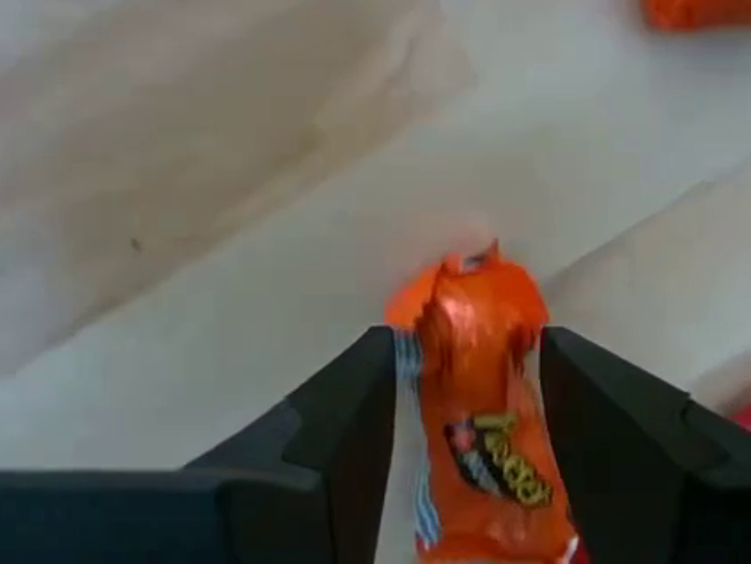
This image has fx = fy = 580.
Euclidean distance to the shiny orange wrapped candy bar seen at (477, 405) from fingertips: 11 mm
